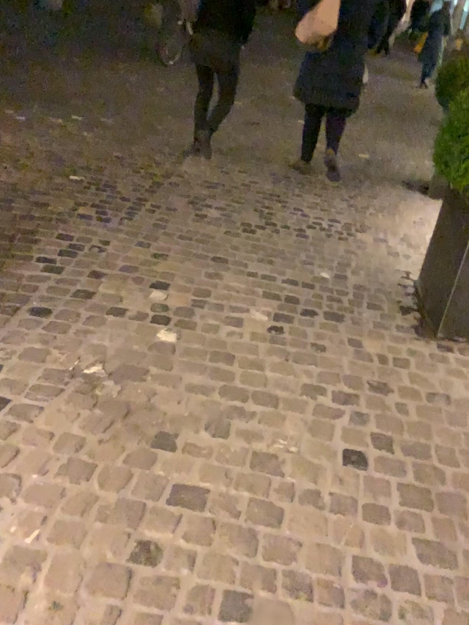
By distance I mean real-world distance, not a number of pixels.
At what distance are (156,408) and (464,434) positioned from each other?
42.1 inches

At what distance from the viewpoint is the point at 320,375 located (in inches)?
92.9

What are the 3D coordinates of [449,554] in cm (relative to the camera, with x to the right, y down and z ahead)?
(57, 64, 165)

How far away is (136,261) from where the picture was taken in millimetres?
3071

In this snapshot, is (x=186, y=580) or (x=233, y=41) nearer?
(x=186, y=580)

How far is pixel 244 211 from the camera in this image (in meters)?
4.01

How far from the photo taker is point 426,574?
1572 mm

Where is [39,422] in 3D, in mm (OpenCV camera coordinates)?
(-597, 336, 1897)

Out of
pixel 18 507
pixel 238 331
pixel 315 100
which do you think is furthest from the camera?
pixel 315 100

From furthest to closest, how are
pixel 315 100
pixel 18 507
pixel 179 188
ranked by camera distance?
pixel 315 100 > pixel 179 188 > pixel 18 507

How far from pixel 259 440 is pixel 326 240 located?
6.58 ft

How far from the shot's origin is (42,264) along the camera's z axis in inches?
114

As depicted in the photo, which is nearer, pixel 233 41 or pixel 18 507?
pixel 18 507

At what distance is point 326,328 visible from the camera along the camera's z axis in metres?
2.71

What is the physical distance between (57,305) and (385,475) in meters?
1.47

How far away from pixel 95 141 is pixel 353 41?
2.12 m

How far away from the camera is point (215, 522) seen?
1.63 metres

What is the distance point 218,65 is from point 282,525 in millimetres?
3923

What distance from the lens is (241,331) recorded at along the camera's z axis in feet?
8.46

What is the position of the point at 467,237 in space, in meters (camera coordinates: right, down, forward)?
(0.98, -0.31, 2.57)

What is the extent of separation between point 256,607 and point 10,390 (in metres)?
1.07

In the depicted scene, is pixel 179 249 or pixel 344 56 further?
pixel 344 56

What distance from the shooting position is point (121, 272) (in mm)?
2925
